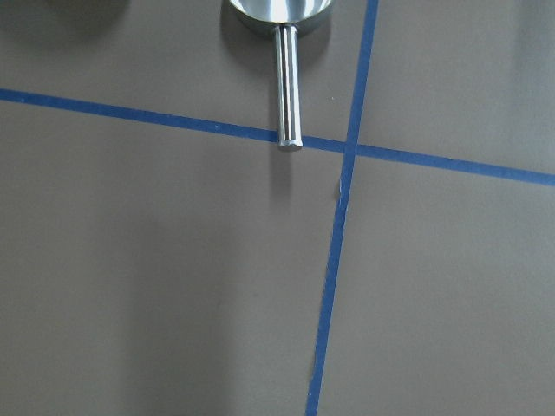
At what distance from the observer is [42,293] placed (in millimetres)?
341

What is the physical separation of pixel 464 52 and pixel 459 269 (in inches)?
7.56

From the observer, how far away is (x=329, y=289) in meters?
0.35

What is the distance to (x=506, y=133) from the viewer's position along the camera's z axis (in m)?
0.35

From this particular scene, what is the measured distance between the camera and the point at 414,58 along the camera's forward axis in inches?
13.97

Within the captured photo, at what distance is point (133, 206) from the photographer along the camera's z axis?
0.34 metres

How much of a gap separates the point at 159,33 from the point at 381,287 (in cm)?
29.4

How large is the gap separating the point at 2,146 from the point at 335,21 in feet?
1.01

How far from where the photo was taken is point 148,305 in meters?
0.34

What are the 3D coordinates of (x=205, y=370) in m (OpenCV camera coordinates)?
(-0.063, 0.140, 0.342)

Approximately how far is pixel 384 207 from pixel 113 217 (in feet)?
0.77

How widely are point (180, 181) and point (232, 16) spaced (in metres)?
0.15

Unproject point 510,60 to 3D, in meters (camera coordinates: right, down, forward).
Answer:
(0.207, -0.131, 0.357)

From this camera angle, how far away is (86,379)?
0.34m

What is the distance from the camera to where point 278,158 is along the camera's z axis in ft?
1.15

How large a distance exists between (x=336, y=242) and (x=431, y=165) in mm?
108

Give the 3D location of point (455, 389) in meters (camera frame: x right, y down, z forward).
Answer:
(0.153, 0.158, 0.346)

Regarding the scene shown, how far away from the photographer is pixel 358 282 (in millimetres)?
347
